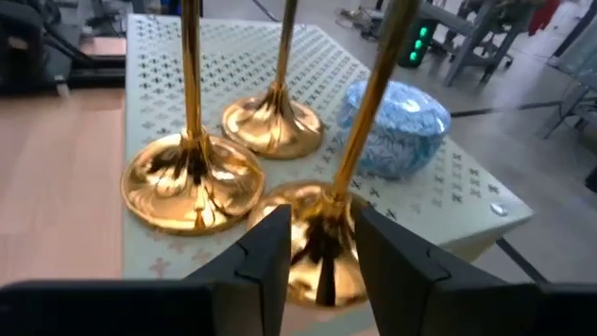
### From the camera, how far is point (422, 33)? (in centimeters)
288.7 centimeters.

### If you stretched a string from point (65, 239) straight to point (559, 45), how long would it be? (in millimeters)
5252 millimeters.

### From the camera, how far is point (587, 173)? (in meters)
2.114 meters.

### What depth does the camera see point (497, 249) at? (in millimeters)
1461 millimeters.

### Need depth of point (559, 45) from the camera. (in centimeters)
382.8 centimeters.

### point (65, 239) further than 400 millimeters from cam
No.

